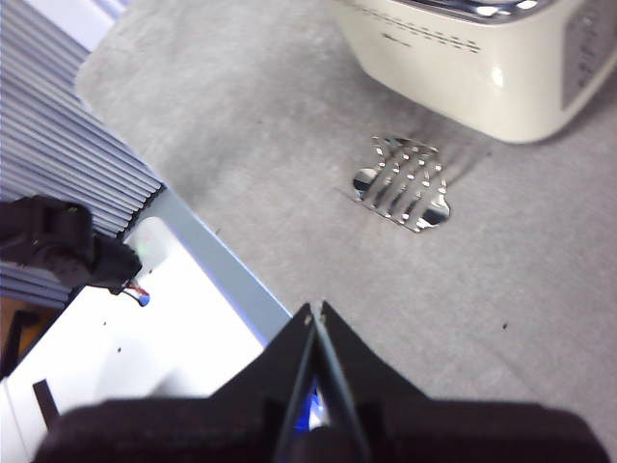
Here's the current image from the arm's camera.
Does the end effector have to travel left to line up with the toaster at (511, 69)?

Nope.

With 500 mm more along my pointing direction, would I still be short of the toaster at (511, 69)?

Nope.

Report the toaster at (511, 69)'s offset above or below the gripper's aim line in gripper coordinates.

Up: 66 mm.

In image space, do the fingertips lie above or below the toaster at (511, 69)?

Below.

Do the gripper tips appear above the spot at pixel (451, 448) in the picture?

Yep.

